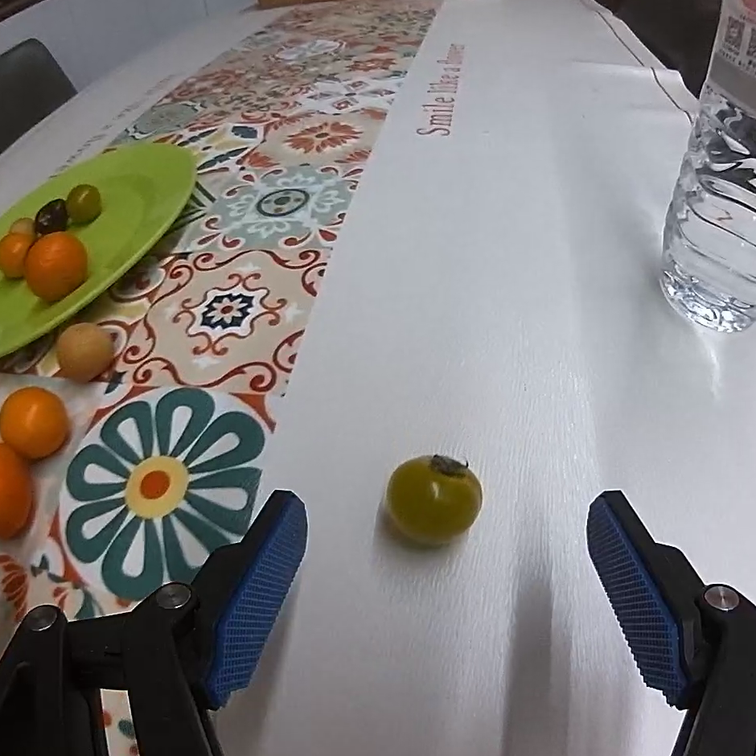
Which sideways nudge to the large orange at (58, 256) is the risky one with the green tomato at (433, 495) nearby, left or right from the camera's view?
right
Looking at a see-through print of this image from the printed side, is the green tomato at (433, 495) to the right or left of the large orange at (58, 256)?
right
